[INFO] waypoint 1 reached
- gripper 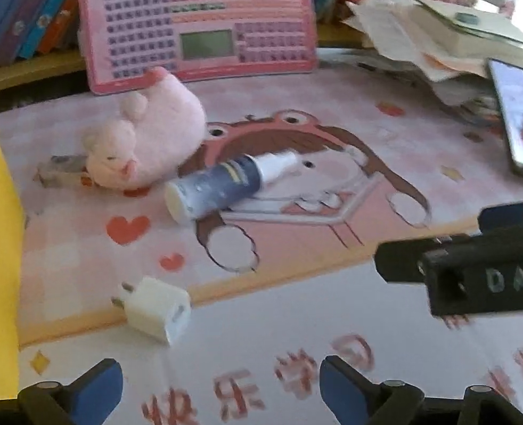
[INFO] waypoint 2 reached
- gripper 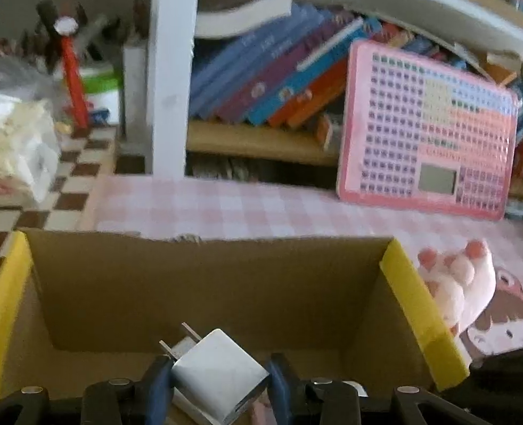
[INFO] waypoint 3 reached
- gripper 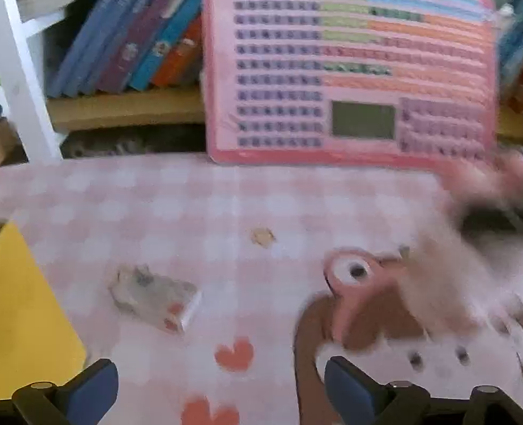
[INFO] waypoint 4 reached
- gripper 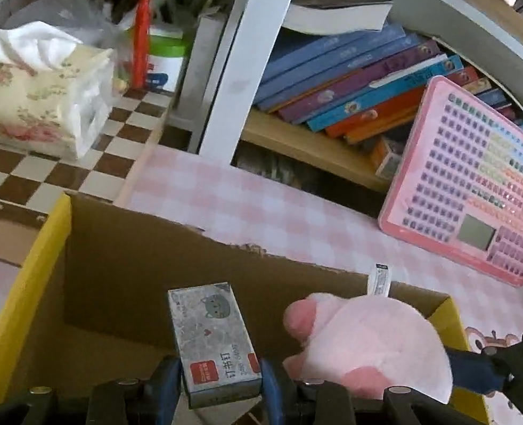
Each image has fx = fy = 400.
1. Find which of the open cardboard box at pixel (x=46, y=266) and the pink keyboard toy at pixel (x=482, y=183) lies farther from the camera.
pink keyboard toy
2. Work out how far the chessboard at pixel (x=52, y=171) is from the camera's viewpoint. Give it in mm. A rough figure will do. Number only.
292
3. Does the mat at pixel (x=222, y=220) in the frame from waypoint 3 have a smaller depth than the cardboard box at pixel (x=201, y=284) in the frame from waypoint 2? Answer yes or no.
No
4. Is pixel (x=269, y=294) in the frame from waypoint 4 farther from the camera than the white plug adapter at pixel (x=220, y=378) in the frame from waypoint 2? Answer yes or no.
Yes
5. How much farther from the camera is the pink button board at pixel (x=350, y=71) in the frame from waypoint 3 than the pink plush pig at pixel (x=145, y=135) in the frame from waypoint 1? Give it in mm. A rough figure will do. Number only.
87
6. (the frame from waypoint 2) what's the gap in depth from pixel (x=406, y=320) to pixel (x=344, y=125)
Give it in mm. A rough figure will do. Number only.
274
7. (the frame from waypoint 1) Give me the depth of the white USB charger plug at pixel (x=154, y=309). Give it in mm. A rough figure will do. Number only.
210
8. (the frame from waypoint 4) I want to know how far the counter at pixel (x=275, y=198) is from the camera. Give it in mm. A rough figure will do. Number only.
462
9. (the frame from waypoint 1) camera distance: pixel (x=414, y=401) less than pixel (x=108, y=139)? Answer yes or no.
Yes
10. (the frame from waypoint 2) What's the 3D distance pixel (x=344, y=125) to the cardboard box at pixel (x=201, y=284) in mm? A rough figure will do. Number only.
336
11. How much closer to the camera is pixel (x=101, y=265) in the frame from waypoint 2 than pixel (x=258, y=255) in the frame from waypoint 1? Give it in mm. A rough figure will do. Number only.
59
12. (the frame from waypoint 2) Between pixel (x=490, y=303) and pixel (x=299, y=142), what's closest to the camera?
pixel (x=490, y=303)
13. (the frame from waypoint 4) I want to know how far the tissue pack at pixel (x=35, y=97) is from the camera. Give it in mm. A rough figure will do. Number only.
262
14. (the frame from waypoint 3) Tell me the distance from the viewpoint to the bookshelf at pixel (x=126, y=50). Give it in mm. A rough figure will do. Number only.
445
